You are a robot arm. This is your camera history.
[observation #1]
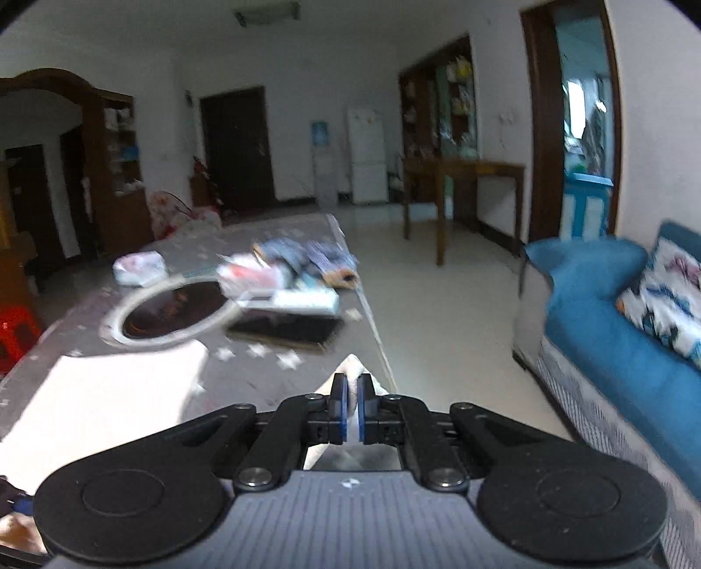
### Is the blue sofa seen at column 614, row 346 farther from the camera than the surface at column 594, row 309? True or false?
false

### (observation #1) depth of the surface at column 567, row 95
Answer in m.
2.28 m

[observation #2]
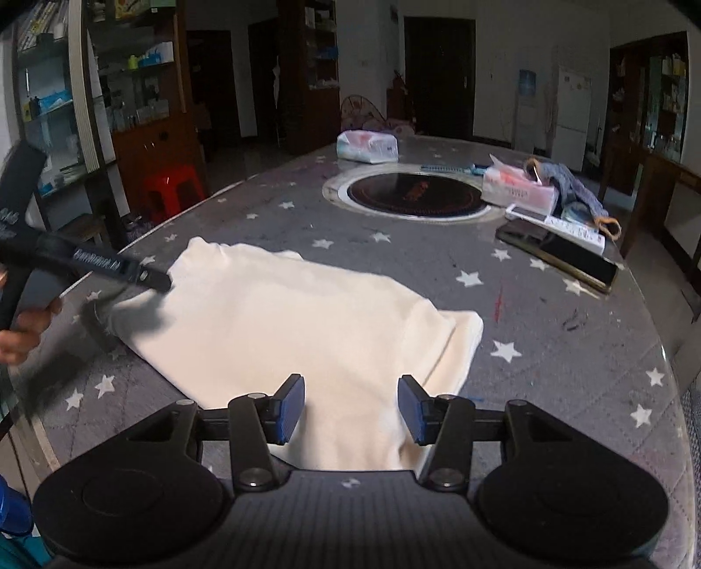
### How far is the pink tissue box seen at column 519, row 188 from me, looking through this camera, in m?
0.42 m

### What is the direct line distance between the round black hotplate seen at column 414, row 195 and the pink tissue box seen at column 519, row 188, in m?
0.17 m

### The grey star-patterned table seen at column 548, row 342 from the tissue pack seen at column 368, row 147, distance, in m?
0.56 m

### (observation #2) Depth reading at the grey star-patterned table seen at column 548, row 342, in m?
0.23 m

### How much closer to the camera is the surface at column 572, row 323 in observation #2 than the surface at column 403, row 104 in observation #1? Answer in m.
4.01 m

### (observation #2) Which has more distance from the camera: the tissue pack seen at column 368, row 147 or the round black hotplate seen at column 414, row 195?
the tissue pack

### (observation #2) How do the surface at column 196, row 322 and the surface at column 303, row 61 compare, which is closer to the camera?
the surface at column 196, row 322

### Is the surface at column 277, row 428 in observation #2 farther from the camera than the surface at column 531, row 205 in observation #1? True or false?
false

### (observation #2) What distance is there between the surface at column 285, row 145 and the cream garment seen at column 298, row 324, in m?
4.22 m

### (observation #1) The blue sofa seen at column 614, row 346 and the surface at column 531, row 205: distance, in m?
1.72 m

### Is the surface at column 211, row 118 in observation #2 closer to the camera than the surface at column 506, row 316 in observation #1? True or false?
false

